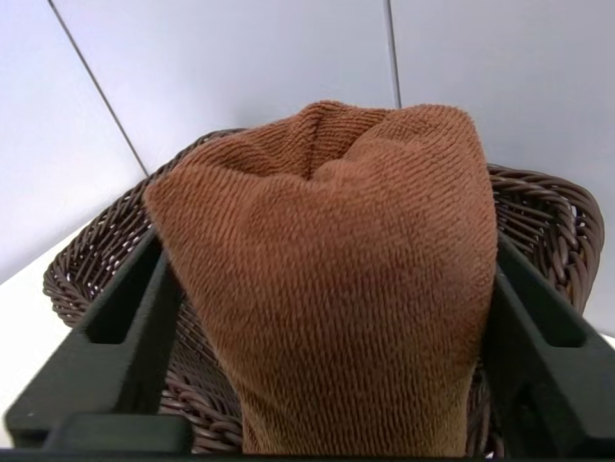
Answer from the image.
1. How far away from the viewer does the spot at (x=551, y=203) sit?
roughly 0.213 metres
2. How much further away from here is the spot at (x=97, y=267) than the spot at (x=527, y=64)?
roughly 0.099 metres
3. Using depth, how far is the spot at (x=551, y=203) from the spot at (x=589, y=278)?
roughly 0.049 metres
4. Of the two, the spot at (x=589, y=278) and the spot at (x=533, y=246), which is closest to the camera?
the spot at (x=589, y=278)
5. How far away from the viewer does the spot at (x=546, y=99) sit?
roughly 0.202 metres
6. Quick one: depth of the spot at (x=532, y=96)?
roughly 0.206 metres
